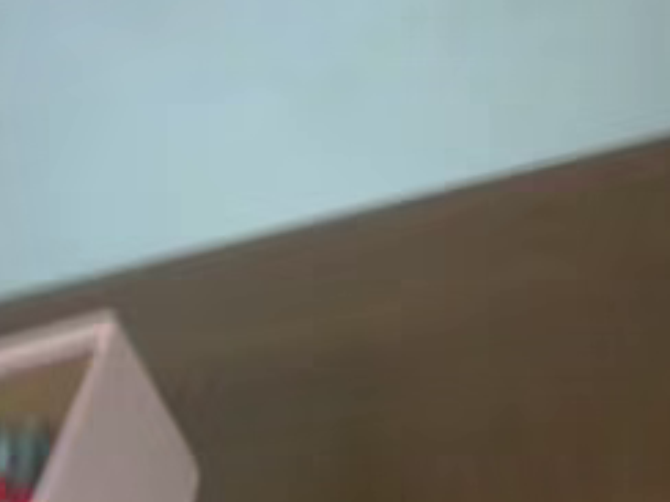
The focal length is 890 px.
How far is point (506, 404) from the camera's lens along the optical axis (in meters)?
0.432

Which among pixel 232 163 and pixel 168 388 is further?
pixel 232 163

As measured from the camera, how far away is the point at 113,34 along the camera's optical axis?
616 mm

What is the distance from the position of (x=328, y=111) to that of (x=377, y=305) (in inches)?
6.43

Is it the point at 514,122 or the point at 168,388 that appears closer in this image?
the point at 168,388

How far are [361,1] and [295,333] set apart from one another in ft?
0.737

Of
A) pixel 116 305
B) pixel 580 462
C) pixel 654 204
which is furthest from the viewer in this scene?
pixel 116 305

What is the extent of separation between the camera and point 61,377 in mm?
421

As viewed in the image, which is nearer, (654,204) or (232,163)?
(654,204)

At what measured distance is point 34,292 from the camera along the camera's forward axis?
0.718 m

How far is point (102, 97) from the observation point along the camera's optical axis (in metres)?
0.640

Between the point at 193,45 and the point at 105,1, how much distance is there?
63 mm

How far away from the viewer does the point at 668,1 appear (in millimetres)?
573

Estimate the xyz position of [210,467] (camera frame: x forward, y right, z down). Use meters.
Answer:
(0.466, -0.064, 0.112)

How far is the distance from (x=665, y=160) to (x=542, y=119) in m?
0.091

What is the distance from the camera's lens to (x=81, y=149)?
26.03 inches

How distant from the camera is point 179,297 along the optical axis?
63.6cm

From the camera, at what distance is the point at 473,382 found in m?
0.454

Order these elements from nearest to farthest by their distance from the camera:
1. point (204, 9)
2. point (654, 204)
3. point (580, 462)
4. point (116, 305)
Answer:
1. point (580, 462)
2. point (654, 204)
3. point (204, 9)
4. point (116, 305)

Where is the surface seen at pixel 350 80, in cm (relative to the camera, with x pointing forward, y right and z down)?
(62.1, 1.1, -11.9)

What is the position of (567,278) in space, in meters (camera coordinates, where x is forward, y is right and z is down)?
(0.505, 0.134, 0.016)

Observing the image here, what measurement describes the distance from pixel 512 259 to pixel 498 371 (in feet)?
0.350

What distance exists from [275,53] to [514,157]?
0.609 feet
